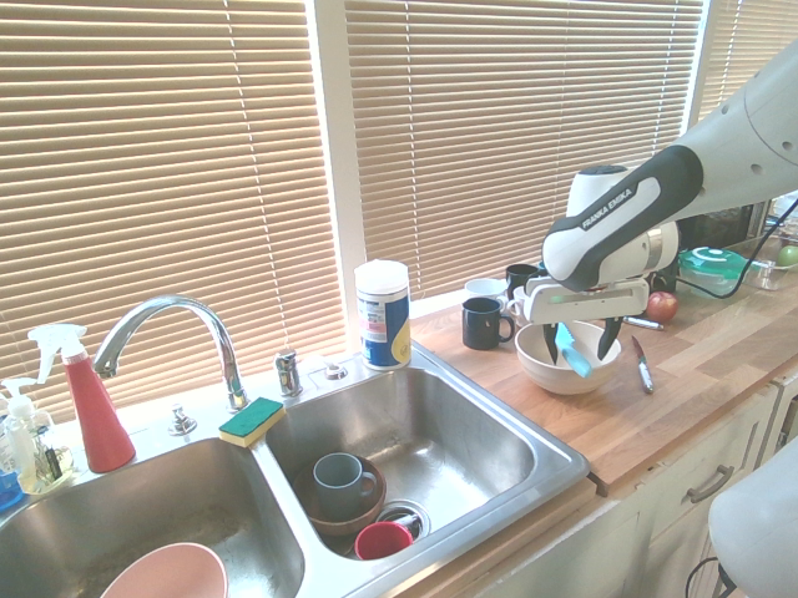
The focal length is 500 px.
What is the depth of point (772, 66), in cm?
41.4
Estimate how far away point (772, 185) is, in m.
0.446
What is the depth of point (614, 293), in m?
0.806
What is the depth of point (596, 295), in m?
0.807
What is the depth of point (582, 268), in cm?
61.5
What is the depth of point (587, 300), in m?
0.809
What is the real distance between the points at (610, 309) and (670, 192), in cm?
36.4
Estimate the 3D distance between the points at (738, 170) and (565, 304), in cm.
38.5
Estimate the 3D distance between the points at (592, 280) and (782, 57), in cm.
29.3
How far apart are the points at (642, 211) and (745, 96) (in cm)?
12.8
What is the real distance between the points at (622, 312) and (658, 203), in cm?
36.0
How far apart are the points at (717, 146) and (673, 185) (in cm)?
4.7
